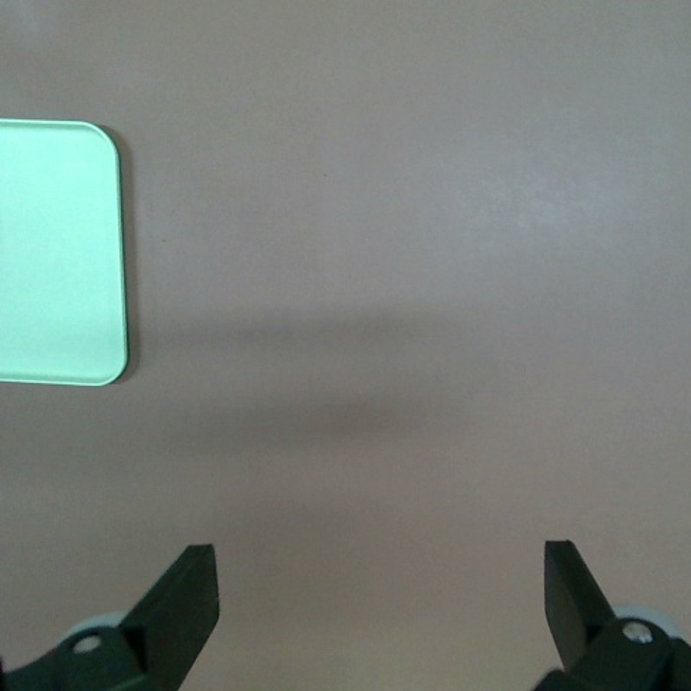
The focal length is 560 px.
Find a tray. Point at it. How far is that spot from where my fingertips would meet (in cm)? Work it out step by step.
Where the fingertips would meet: pixel (381, 550), depth ~ 16.4 cm
Tray: pixel (38, 241), depth ~ 57.0 cm
Ahead = object depth - fingertip depth = 57.0 - 16.4 = 40.6 cm
Right of the fingertips ~ -38.2 cm
Down from the fingertips ~ -17.0 cm
Distance = sqrt(ahead**2 + right**2 + down**2) = sqrt(40.6**2 + (-38.2)**2 + (-17.0)**2) = 58.3 cm
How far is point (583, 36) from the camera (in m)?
0.51
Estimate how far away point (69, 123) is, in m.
0.55
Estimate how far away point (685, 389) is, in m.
0.56
